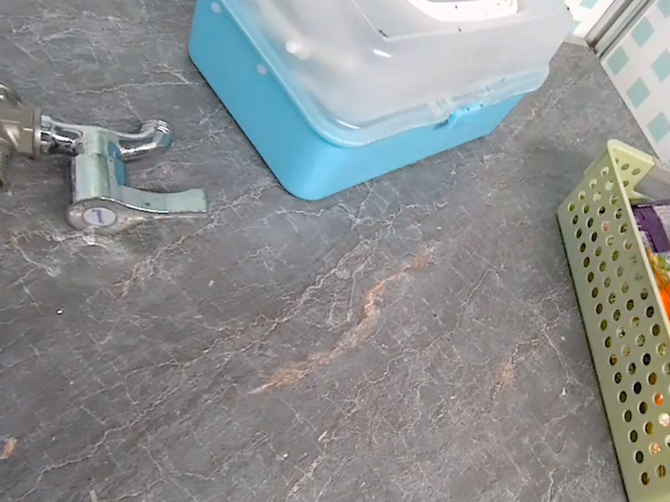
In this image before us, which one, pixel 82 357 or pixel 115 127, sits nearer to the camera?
pixel 82 357

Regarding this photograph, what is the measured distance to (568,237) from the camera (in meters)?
0.516

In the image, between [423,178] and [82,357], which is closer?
[82,357]

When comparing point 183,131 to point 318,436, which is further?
point 183,131

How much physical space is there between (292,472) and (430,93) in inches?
9.29

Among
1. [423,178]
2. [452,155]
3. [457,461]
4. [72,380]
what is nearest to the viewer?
[72,380]

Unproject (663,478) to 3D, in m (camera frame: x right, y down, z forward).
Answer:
(0.224, 0.146, 0.360)

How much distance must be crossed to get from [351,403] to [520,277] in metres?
0.200

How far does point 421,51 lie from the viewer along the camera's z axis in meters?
0.355

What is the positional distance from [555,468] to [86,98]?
37.3 cm

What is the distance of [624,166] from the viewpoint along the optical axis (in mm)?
502

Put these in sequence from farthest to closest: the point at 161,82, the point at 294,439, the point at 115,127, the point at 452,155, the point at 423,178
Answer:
the point at 452,155 → the point at 423,178 → the point at 161,82 → the point at 115,127 → the point at 294,439

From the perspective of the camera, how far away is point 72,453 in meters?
0.287

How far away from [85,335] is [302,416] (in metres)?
0.114

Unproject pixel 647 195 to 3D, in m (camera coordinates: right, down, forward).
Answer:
(0.302, -0.051, 0.529)

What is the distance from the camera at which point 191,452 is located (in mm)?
305

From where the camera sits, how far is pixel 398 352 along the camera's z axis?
1.263 feet

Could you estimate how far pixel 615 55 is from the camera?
84.7 cm

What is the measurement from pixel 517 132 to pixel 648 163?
138mm

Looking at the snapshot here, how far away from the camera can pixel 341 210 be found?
0.433 metres

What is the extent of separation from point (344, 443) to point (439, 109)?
0.218 meters

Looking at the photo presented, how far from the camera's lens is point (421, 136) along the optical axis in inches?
17.45

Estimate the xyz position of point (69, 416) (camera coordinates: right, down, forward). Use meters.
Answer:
(-0.117, 0.072, 0.295)
